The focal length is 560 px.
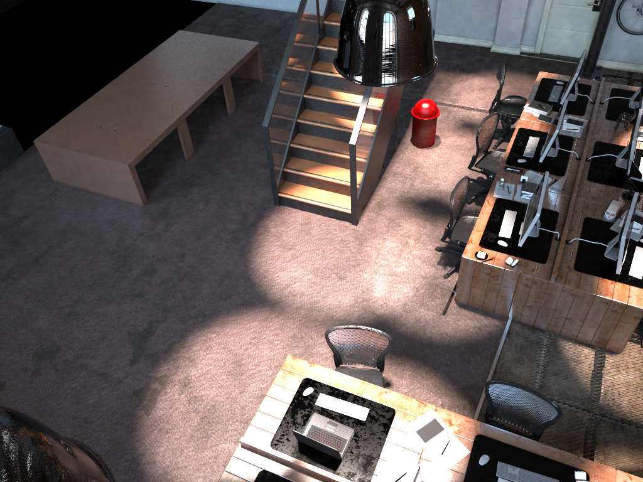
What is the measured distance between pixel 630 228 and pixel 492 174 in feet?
6.51

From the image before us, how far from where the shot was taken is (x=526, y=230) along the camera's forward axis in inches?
218

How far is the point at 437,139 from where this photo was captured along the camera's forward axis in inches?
334

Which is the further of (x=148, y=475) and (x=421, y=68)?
(x=148, y=475)

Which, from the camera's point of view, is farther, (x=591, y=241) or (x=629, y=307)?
(x=591, y=241)

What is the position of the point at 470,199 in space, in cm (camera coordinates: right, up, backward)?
(198, 56, -741)

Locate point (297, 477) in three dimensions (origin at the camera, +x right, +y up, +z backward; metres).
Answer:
(-0.18, -1.81, -4.26)

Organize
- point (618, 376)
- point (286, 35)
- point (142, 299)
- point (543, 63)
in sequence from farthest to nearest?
1. point (286, 35)
2. point (543, 63)
3. point (142, 299)
4. point (618, 376)

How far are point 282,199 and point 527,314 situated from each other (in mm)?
3448

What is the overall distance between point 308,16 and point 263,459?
531cm

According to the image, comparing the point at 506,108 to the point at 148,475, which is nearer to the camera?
the point at 148,475

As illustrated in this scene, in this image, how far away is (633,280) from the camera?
5.40m

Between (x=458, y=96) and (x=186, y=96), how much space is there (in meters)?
4.41

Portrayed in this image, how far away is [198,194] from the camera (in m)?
7.89

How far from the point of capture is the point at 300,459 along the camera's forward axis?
4.35 metres

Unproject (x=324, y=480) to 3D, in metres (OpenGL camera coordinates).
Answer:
(0.03, -1.82, -4.23)

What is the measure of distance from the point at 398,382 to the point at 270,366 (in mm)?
1331

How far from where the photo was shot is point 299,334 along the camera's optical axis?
609cm

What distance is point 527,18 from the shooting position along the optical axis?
9.85m

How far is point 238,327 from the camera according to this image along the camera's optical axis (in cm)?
620

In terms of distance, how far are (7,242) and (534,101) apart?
24.1 ft

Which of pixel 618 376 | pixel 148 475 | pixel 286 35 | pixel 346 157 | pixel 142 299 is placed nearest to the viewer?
pixel 148 475

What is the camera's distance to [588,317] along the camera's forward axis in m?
5.55
